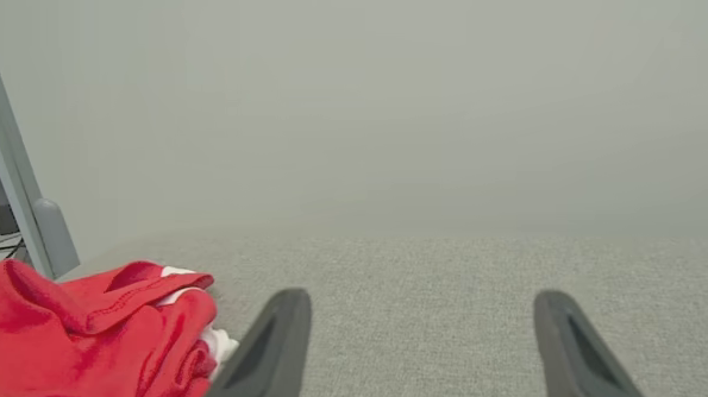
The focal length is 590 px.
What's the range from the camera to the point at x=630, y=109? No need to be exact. 63 cm
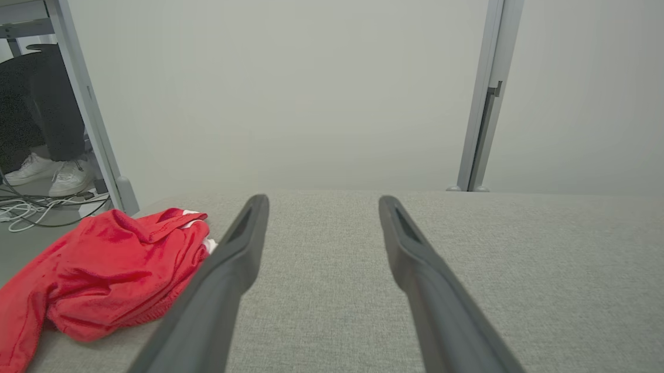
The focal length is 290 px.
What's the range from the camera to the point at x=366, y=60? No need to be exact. 64 cm
